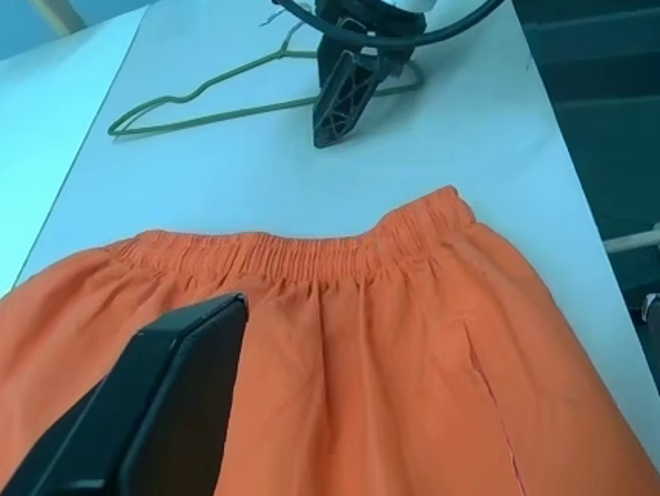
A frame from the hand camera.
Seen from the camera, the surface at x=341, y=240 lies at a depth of 12.3 inches.
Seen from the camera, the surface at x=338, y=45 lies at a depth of 14.3 inches.
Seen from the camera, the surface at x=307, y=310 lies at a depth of 10.9 inches.
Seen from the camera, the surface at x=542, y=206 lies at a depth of 11.2 inches.
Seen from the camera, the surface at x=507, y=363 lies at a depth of 8.4 inches.
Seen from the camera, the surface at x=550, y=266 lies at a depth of 10.2 inches.
